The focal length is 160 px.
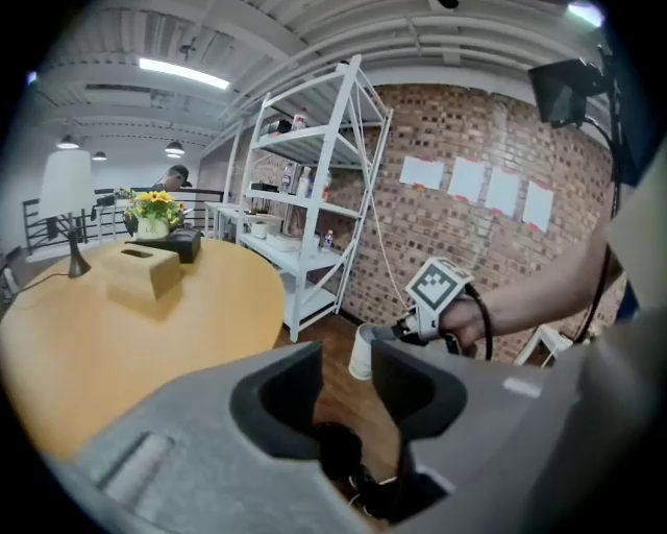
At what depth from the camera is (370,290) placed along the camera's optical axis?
4.219 feet

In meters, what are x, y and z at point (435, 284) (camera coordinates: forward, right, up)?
(0.206, 0.139, -0.026)

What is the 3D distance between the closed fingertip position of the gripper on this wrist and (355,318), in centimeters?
135.4

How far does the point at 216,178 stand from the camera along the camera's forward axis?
113.95 inches

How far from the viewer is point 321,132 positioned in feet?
2.162

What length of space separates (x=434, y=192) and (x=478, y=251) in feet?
1.604

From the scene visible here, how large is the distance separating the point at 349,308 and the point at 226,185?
3.051m

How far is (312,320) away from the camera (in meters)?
1.206

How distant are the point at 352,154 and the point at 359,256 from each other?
2.517ft

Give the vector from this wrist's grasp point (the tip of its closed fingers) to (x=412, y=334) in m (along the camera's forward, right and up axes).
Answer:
(0.120, 0.111, -0.057)

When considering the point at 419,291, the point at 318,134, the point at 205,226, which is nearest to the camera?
the point at 419,291

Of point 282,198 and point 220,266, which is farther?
point 282,198

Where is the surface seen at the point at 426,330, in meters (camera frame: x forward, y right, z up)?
(0.211, 0.133, -0.097)

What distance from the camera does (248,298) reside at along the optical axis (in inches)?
14.16

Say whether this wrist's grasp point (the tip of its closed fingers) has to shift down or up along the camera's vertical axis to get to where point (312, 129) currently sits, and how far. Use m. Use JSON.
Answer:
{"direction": "up", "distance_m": 0.795}

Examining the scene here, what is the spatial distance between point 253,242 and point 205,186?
4237mm

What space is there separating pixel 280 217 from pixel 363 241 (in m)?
1.094

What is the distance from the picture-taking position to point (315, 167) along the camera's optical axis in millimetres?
1407

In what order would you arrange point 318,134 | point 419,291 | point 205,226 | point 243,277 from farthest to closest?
point 205,226 → point 318,134 → point 243,277 → point 419,291

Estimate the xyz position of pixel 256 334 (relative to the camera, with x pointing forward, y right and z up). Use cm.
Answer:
(27.0, -15.8, -13.2)

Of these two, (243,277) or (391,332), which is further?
(243,277)

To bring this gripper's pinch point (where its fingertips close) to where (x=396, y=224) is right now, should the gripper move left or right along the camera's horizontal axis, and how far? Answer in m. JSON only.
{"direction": "right", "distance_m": 0.414}

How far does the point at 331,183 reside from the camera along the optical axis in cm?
134.9

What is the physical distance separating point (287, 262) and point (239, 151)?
2.959 meters

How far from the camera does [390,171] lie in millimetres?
1049

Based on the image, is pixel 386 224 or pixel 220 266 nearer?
pixel 220 266

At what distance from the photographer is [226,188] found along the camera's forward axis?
2393mm
